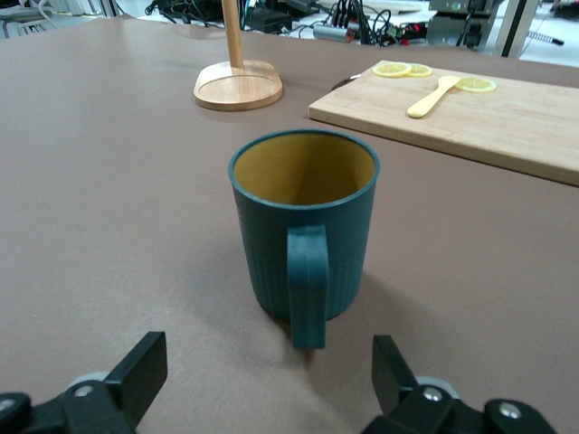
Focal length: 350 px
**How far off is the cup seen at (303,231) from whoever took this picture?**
6.4 inches

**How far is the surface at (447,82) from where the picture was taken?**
19.1 inches

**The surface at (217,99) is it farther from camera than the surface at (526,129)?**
yes

